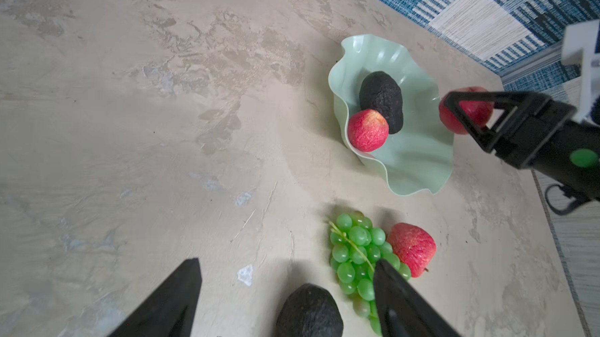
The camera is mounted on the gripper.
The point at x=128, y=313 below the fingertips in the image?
Yes.
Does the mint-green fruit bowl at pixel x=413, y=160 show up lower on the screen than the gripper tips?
No.
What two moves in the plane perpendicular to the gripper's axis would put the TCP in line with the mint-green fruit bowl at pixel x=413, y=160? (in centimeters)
20 centimeters to the right, then 9 centimeters down.
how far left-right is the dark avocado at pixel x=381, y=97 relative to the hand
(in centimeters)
14 centimeters to the right.
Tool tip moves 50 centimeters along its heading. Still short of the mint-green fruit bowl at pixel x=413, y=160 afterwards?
No.
